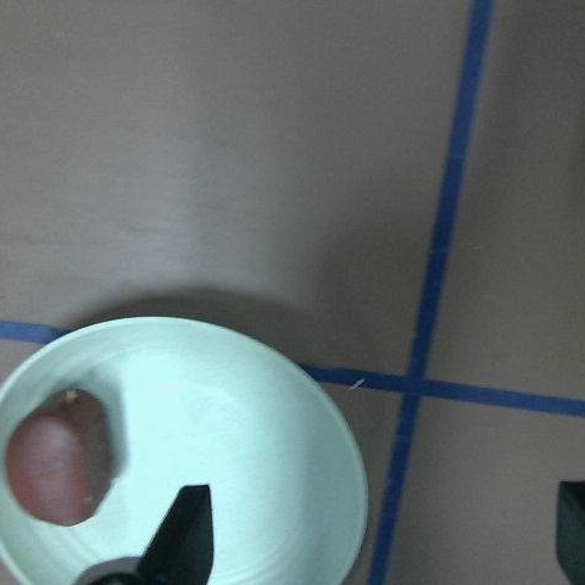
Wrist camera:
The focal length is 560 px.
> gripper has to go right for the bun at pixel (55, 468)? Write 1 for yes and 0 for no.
0
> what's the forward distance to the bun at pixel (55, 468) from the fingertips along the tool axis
I'd say 4.2 inches.
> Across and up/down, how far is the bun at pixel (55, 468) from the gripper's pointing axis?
Shift 5.8 inches left and 1.5 inches down.
